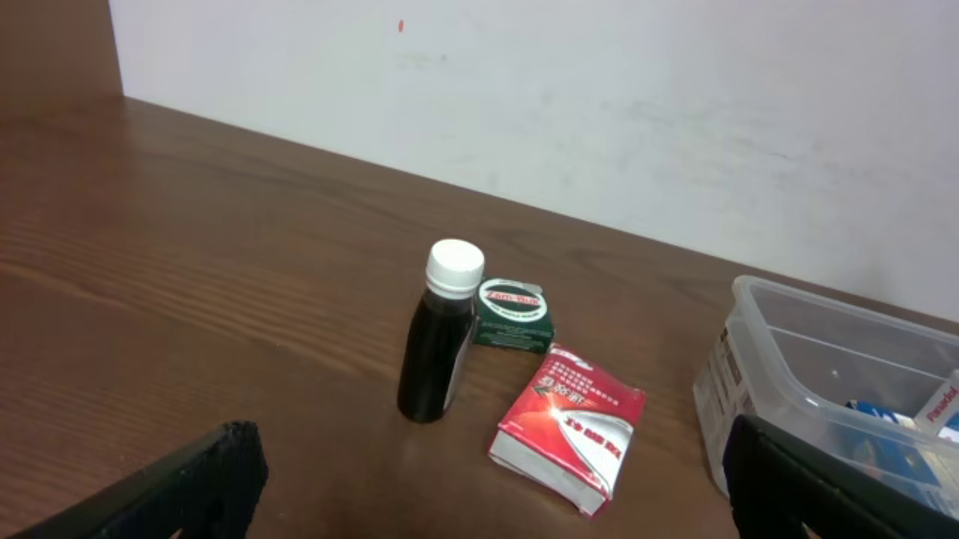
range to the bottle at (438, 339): 26.7 centimeters
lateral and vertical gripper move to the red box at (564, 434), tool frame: right by 4.5 centimeters and down by 13.1 centimeters
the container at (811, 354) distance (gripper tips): 31.5 centimeters
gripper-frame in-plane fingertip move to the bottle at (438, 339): left by 2.5 centimeters and down by 7.9 centimeters
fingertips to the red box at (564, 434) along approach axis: 13.4 centimeters
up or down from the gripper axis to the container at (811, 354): down
